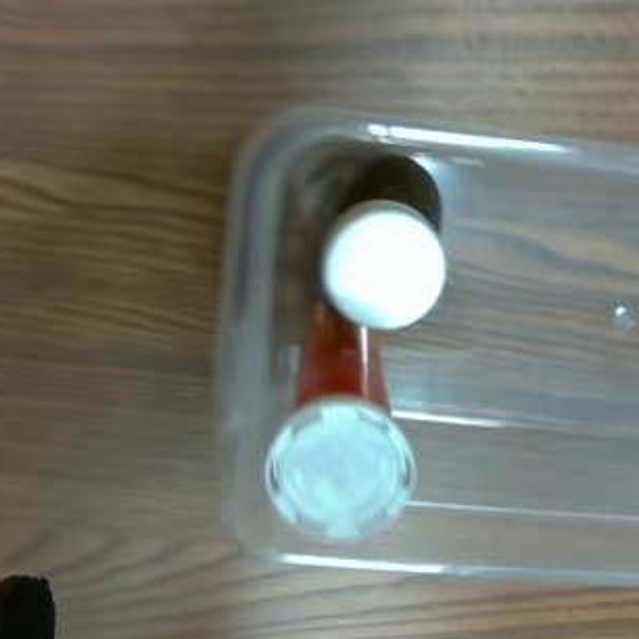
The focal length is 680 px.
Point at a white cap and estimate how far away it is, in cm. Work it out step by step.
Pixel: (383, 262)
Endpoints: (384, 201), (384, 328)
Size in pixels = 328 - 201 = 127 px
Physical size: about 3.0 cm
Depth = focal length * physical size / size in pixels = 680 * 3.0 / 127 = 16.1 cm
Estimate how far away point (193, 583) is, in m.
0.32
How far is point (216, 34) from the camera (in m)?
0.24
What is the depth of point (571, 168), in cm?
27.1
